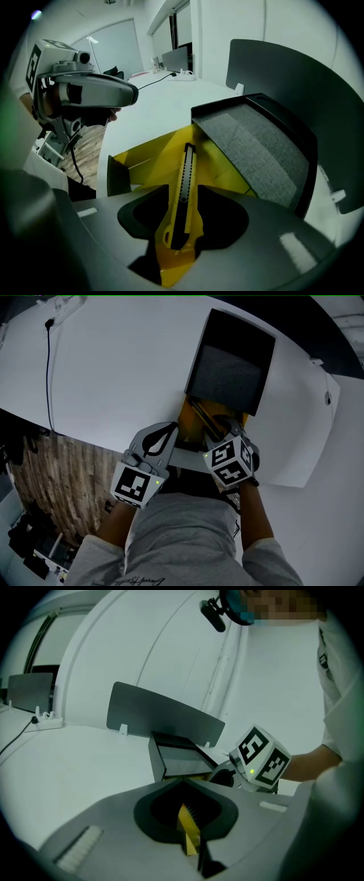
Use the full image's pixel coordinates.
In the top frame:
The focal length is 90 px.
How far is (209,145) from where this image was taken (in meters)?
0.171

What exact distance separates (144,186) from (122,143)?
13.5 cm

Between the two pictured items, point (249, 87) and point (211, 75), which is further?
point (211, 75)

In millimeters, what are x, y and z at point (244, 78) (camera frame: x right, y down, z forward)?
(260, -275, 263)

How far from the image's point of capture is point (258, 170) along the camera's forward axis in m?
0.078

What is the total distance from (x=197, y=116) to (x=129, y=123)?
22.7cm

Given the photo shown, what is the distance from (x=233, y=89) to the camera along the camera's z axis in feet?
1.116

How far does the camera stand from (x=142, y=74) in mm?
1248

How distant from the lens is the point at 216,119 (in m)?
0.136

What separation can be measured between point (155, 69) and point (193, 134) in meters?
1.298

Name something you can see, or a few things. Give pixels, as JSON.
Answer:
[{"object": "knife", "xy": [183, 188]}]

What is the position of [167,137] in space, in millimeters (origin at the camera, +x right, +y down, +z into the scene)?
(-25, -10, 144)

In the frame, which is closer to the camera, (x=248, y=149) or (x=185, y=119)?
(x=248, y=149)

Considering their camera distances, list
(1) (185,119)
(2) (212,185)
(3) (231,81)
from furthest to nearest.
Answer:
(3) (231,81), (1) (185,119), (2) (212,185)

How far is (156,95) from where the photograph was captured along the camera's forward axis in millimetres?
371

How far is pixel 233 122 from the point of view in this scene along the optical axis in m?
0.129

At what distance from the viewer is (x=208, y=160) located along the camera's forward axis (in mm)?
154

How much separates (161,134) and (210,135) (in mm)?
127
